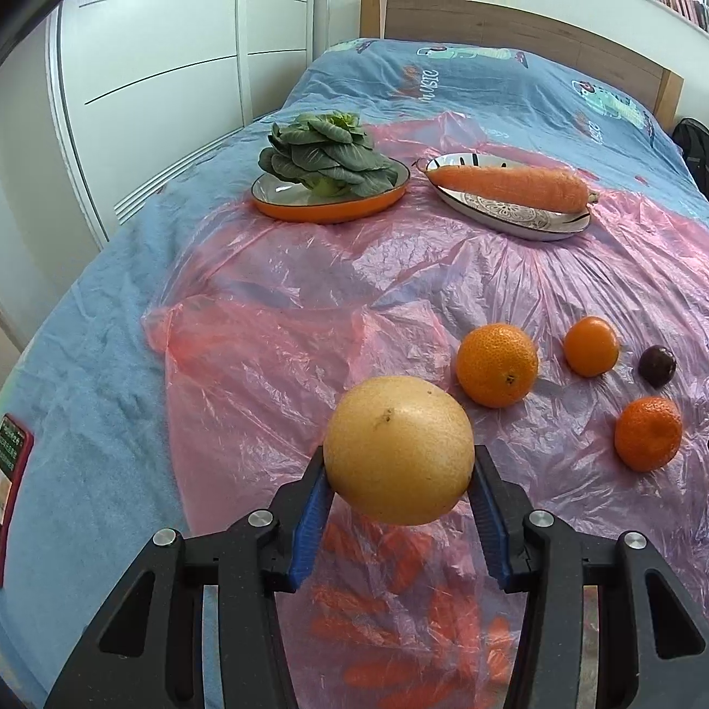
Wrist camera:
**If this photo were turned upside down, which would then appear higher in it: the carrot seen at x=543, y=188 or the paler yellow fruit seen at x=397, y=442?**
The paler yellow fruit

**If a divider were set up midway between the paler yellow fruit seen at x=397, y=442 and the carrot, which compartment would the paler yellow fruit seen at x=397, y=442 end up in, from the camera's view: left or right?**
Left

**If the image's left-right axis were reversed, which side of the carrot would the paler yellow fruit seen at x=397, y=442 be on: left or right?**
Right

